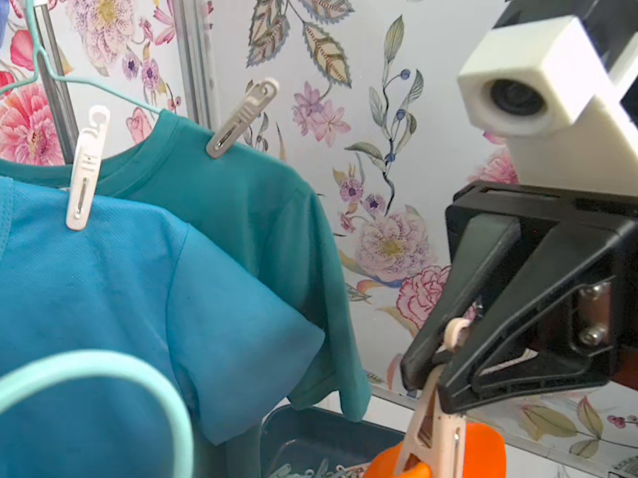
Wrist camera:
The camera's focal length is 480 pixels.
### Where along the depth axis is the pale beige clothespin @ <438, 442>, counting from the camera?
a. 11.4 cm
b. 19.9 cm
b

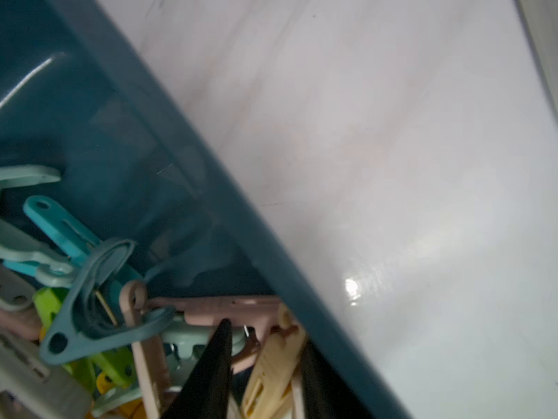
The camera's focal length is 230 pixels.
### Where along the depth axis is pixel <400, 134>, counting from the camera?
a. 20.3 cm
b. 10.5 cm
b

